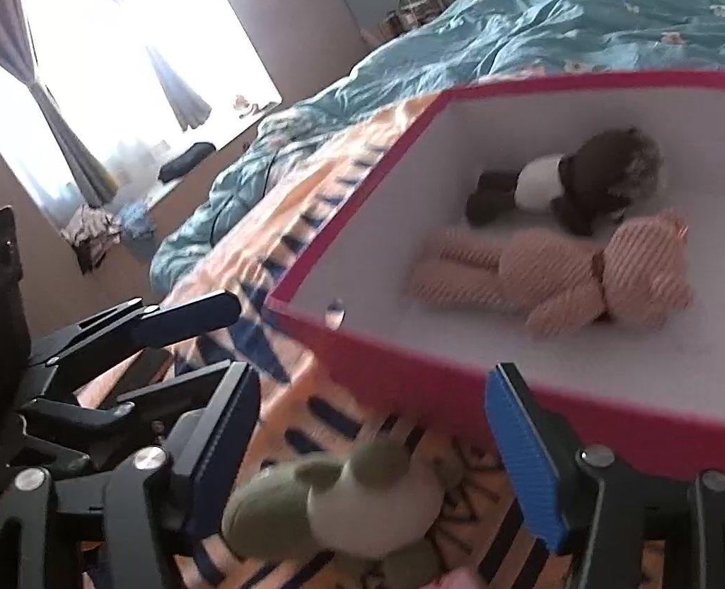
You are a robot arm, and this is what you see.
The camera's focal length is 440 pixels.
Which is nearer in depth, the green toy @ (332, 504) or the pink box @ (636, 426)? The pink box
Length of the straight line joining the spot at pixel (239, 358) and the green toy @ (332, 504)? 8.4 inches
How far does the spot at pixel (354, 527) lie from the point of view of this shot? 7.5 inches
